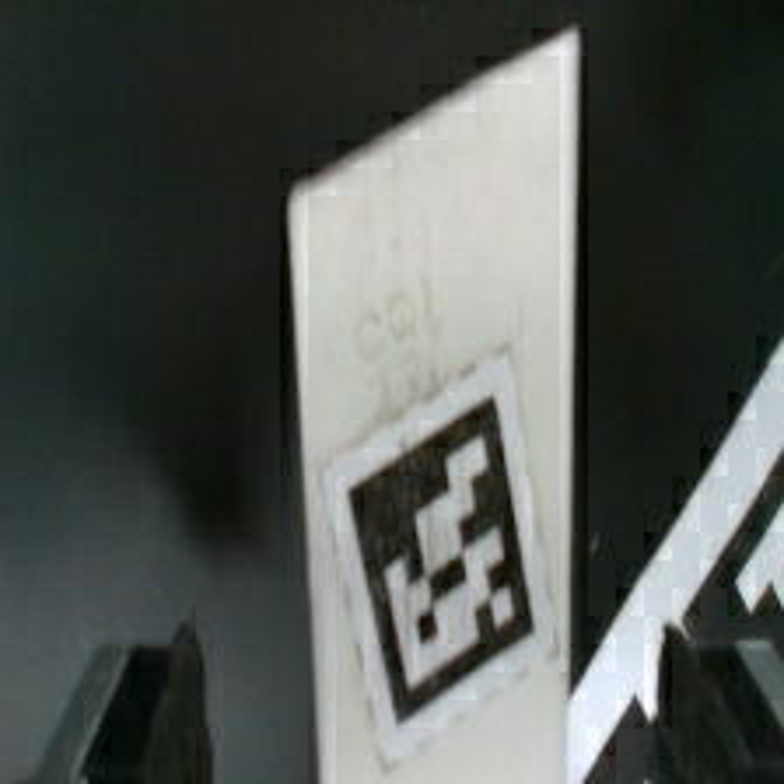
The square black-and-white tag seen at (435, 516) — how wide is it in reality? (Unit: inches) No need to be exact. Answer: approx. 1 inch
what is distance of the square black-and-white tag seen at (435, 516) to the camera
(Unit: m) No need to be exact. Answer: approx. 0.07 metres
